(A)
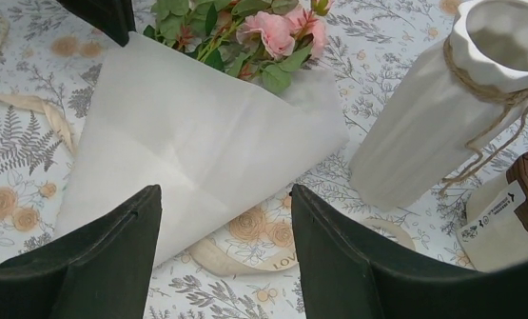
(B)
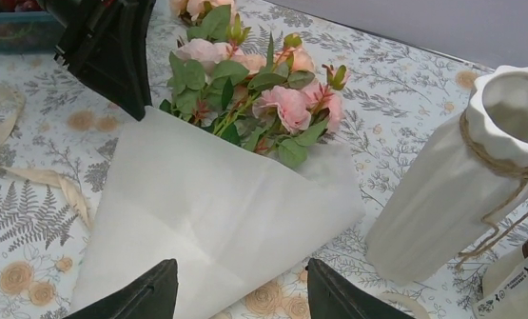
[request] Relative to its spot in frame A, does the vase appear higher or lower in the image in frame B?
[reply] lower
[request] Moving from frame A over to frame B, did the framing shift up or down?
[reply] up
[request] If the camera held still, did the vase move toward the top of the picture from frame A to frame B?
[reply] no
